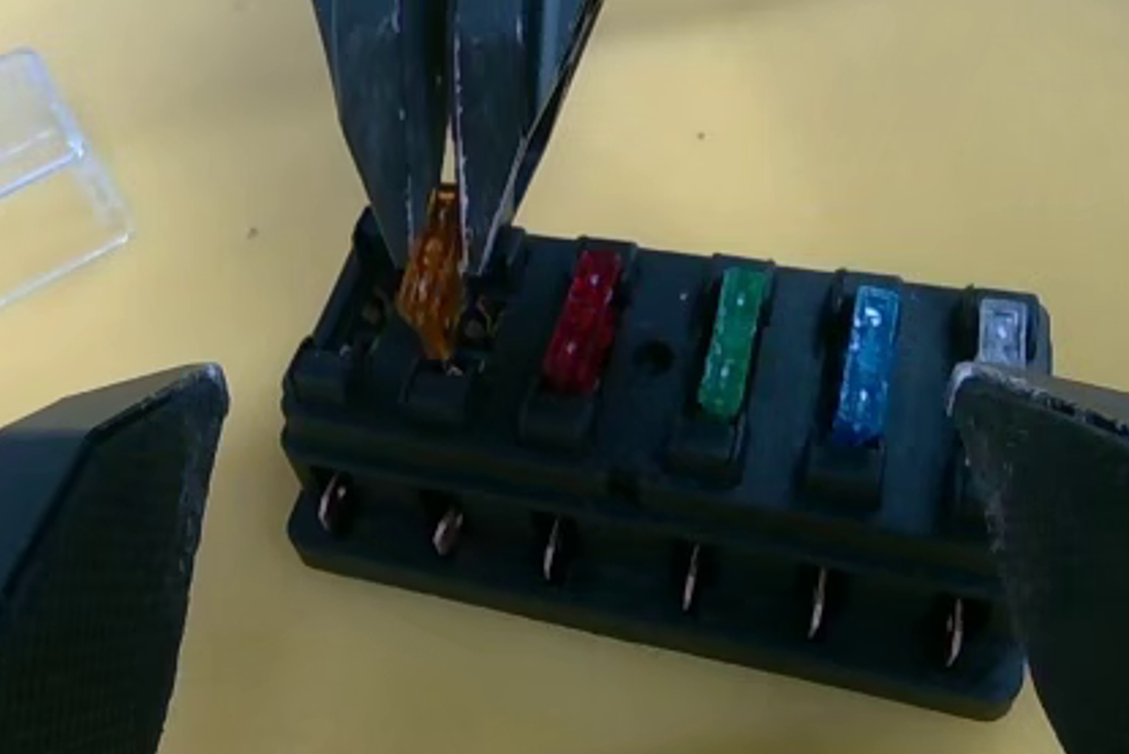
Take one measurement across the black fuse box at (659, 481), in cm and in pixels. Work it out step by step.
True size ≈ 5.0 cm
Endpoints: (639, 640), (688, 257)
Size in pixels = √((688 − 639)² + (640 − 257)²) = 386 px
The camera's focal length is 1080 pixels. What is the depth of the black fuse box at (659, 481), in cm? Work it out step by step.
Depth = focal length × true size / size in pixels = 1080 × 5.0 / 386 = 14.0 cm
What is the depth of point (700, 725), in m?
0.136
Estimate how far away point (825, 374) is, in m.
0.129
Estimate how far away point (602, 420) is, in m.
0.129
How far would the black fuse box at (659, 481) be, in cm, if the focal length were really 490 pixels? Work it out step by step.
Depth = focal length × true size / size in pixels = 490 × 5.0 / 386 = 6.3 cm
